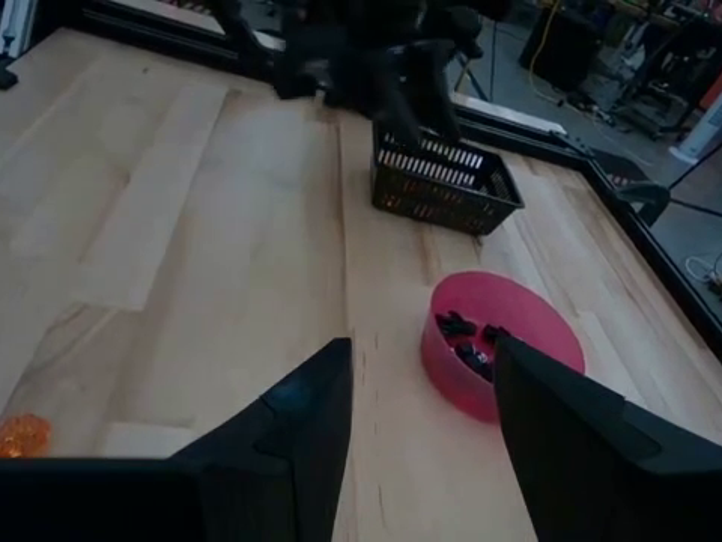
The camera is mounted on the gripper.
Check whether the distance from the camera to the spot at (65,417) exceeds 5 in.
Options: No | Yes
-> Yes
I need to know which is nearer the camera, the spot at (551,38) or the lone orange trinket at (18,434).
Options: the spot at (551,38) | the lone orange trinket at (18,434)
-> the lone orange trinket at (18,434)
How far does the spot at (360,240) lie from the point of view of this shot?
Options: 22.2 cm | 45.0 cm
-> 45.0 cm
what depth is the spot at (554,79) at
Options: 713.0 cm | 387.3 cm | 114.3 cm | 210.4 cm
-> 387.3 cm
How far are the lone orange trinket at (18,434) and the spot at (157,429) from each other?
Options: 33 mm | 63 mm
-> 63 mm
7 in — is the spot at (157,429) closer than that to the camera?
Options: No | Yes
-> No
